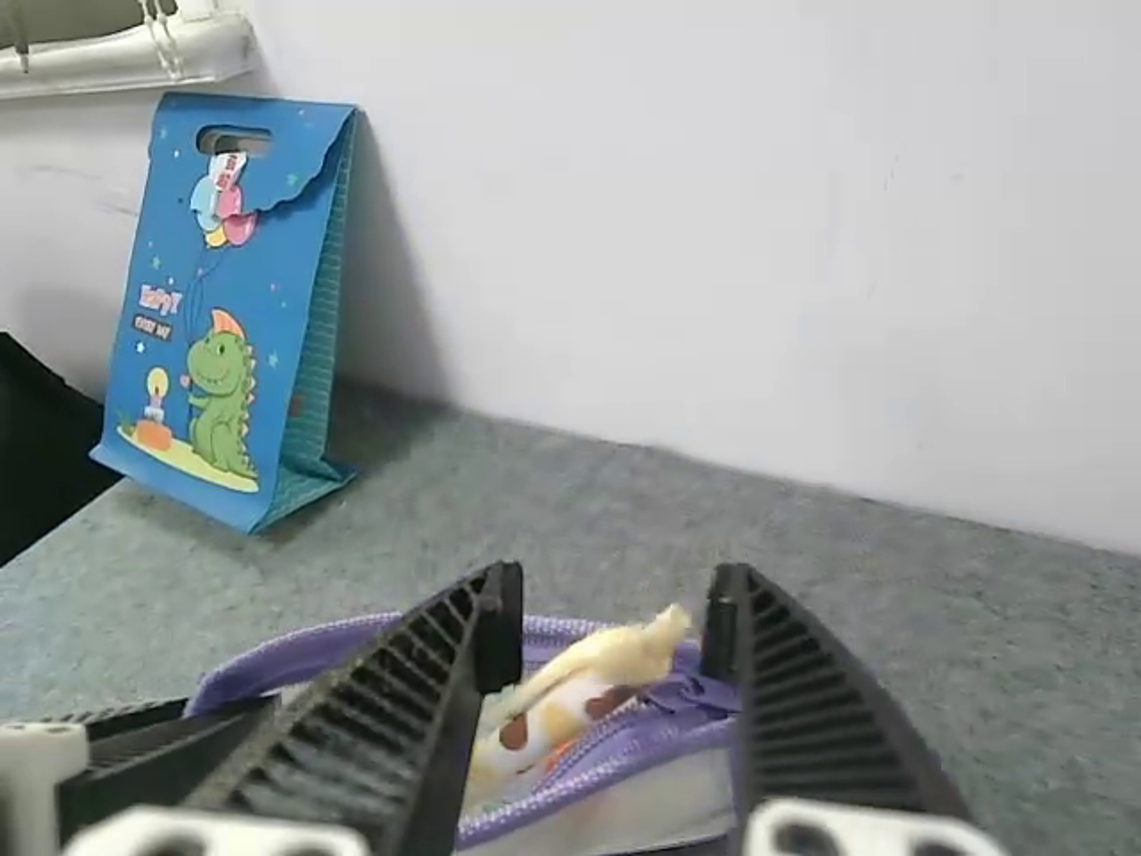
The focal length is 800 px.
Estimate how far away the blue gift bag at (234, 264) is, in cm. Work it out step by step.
Actual span ≈ 27.0 cm
Edges: (217, 519), (246, 98)
Span in pixels = √((246 - 217)² + (519 - 98)²) = 422 px
Distance = focal length · actual span / span in pixels = 800 · 27.0 / 422 = 51.2 cm
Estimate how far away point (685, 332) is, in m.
0.455
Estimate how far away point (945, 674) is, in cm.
35.6
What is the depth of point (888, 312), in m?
0.385
